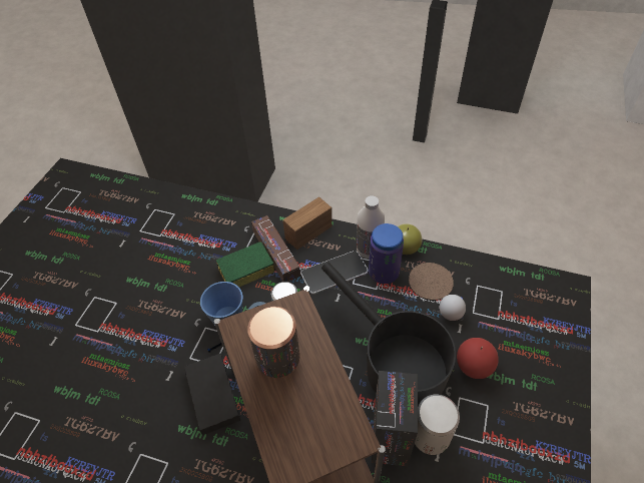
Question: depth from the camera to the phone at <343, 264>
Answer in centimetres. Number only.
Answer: 128.2

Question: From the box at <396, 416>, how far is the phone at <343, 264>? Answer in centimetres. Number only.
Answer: 46.6

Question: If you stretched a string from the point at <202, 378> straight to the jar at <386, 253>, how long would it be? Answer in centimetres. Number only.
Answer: 45.3

